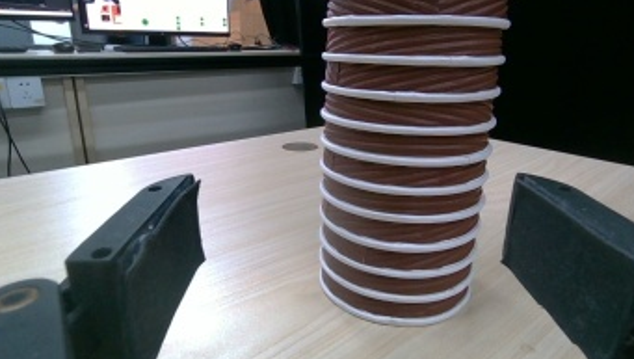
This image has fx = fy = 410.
farther from camera: the surface at <476, 298> or the surface at <276, 337>?
=> surface at <476, 298>
farther from camera: the surface at <105, 86> or the surface at <445, 82>?
=> surface at <105, 86>
farther from camera: the surface at <287, 149> or the surface at <129, 123>?
=> surface at <129, 123>
